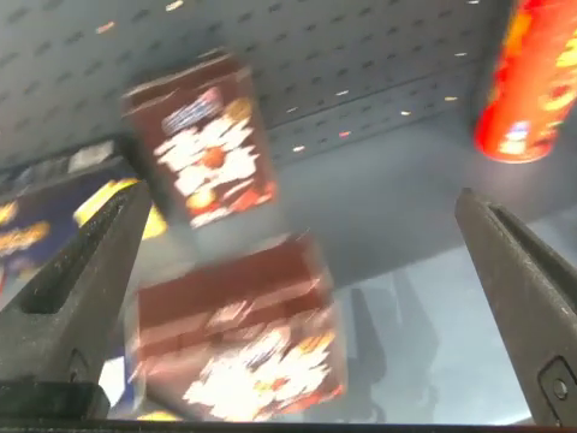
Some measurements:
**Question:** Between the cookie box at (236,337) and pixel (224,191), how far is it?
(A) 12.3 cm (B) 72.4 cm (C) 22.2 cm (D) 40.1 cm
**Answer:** C

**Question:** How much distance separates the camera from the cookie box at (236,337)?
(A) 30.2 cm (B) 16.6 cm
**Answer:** B

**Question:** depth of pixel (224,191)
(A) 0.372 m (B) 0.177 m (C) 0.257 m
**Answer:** A

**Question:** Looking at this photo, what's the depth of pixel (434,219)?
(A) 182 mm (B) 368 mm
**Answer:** B

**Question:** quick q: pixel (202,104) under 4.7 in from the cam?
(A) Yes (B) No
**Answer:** B

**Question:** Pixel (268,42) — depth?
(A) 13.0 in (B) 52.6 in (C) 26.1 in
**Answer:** A

